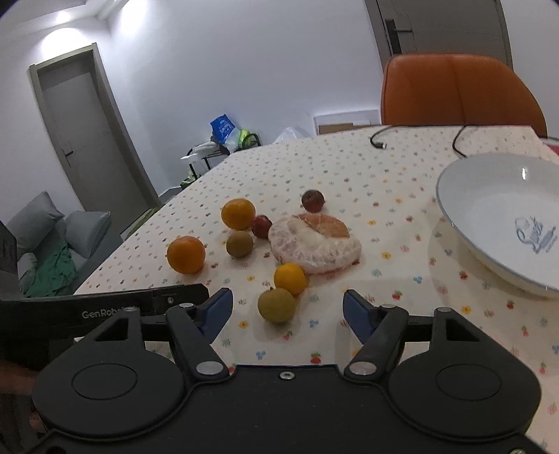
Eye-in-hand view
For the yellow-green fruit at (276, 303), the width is 27 mm.
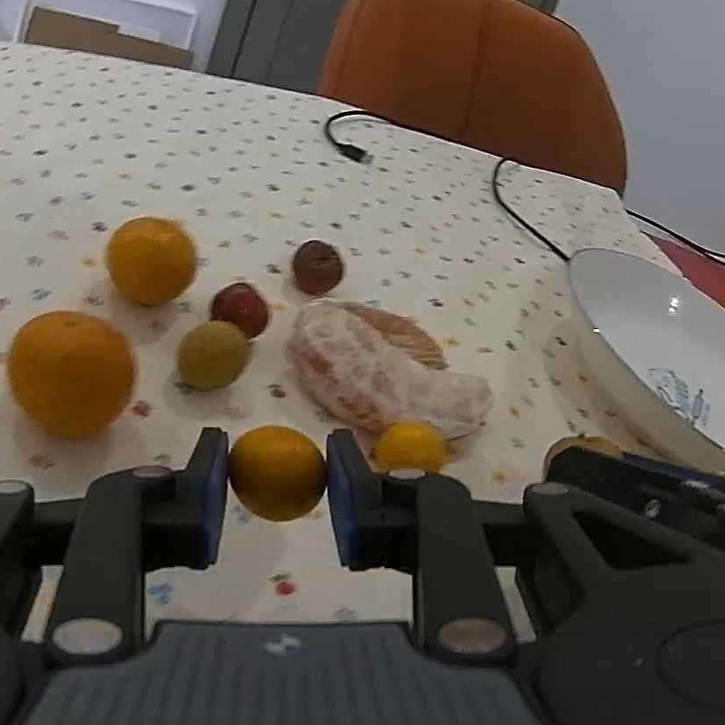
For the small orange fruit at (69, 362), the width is 41 mm.
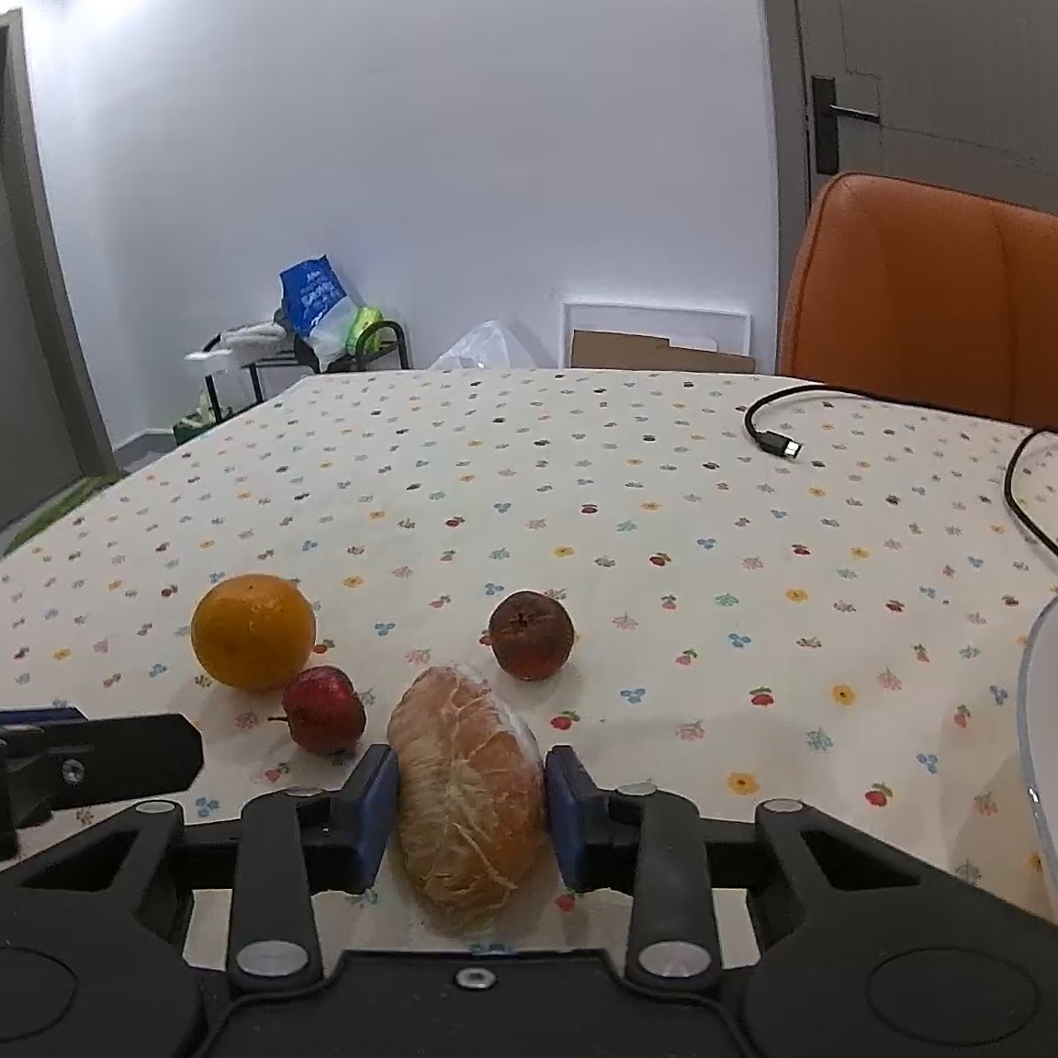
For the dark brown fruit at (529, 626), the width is 25 mm.
